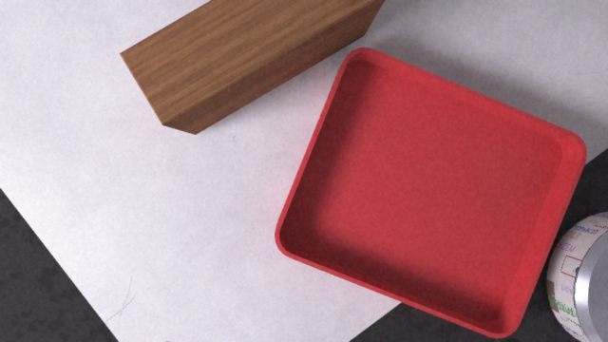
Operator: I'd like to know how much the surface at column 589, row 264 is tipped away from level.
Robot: 43 degrees
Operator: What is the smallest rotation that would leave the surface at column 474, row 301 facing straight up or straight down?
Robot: 0 degrees
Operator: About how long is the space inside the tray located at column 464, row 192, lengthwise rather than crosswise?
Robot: 14.4 cm
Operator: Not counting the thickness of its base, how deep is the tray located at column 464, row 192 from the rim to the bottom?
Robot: 1.8 cm
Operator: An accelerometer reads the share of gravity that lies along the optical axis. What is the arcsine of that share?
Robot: 88 degrees
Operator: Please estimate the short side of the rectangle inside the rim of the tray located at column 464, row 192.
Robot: 12.0 cm
